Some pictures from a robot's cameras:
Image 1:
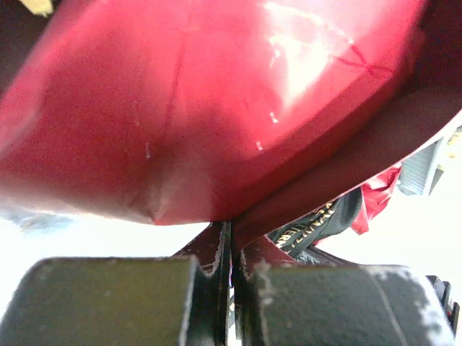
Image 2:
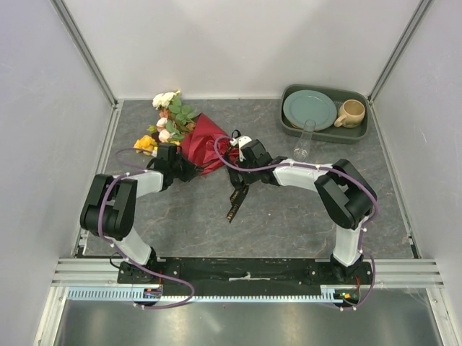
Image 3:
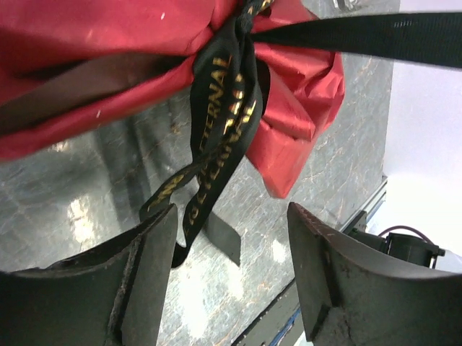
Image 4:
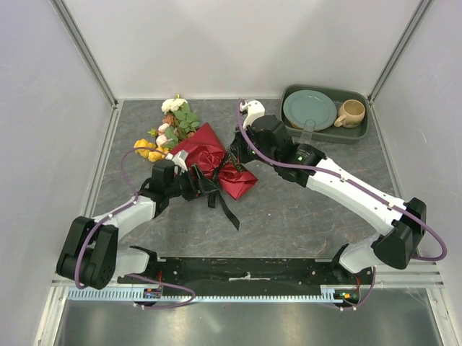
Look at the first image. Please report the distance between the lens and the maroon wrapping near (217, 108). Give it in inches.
3.8in
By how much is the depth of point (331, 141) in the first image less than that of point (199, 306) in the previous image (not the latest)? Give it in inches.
5.8in
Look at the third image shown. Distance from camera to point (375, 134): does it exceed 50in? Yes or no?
no
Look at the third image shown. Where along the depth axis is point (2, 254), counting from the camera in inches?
5.4in
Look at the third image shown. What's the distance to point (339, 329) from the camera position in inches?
3.1in
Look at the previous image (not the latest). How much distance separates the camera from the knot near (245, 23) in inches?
5.0in
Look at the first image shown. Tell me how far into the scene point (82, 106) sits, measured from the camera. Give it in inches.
3.4in
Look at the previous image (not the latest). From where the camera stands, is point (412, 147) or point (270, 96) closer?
point (270, 96)
